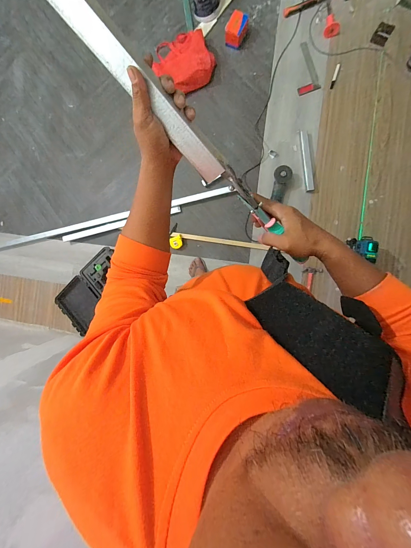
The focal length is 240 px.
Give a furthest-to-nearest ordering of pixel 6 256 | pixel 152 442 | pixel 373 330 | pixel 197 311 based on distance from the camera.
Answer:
1. pixel 6 256
2. pixel 373 330
3. pixel 197 311
4. pixel 152 442

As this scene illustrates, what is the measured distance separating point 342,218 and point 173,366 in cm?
144.1

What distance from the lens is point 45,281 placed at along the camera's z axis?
5.131 ft

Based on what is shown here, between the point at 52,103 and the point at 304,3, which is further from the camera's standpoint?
the point at 52,103

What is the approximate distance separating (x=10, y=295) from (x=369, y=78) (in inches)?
101.87

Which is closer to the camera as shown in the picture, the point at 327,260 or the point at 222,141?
the point at 327,260

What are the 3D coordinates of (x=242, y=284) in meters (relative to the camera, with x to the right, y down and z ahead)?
(0.058, 0.014, 0.408)

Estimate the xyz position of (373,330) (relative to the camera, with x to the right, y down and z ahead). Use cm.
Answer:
(24.6, 8.0, 38.3)

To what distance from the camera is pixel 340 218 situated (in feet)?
4.485

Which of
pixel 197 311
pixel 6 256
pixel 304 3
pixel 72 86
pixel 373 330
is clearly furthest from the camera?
pixel 6 256

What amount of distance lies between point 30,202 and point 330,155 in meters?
1.917

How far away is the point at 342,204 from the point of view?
1.357m

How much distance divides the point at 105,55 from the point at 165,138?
0.126 meters

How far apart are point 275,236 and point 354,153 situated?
1.285 m

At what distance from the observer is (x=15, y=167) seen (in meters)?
1.482

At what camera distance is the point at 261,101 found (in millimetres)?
1316

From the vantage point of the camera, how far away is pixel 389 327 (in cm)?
39.7

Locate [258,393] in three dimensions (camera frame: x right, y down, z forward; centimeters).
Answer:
(4.1, 9.4, 20.3)

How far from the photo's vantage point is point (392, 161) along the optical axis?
4.278 ft

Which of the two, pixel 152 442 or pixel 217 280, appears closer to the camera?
pixel 152 442

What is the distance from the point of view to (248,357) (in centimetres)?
23.3

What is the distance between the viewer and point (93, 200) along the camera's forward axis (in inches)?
58.47

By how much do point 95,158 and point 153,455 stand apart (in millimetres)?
1709
